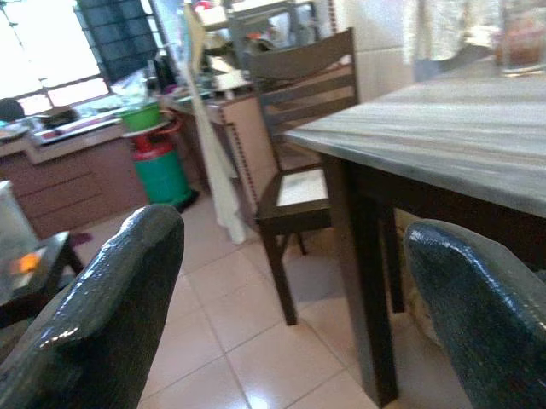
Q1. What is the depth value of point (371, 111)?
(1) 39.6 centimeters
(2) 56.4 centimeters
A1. (2) 56.4 centimeters

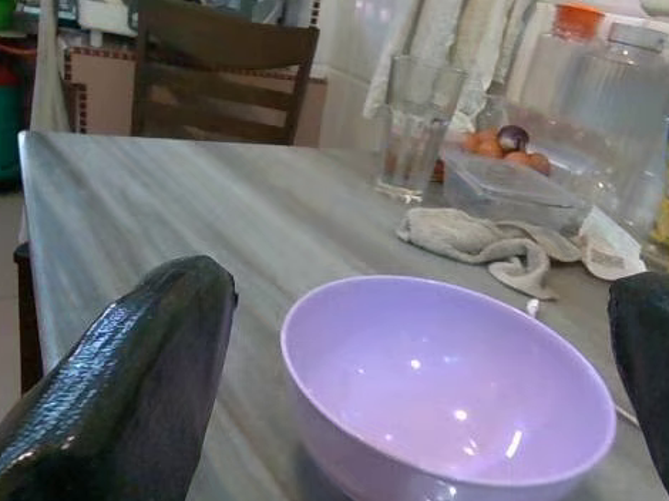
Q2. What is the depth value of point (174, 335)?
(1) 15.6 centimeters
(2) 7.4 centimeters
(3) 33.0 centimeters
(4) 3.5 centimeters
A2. (2) 7.4 centimeters

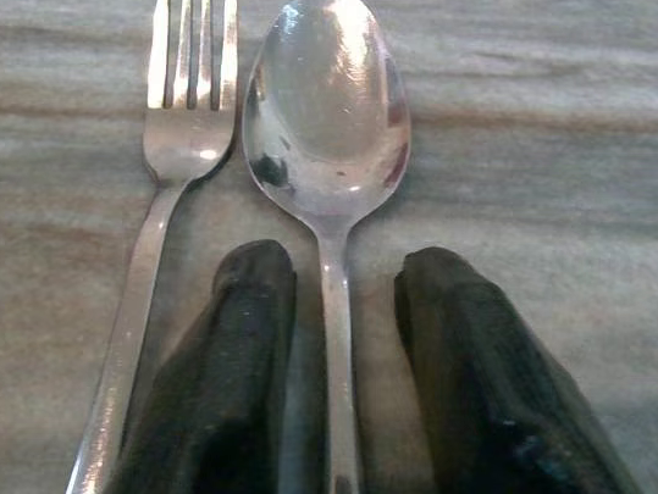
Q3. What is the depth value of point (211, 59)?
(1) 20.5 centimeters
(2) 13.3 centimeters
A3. (2) 13.3 centimeters

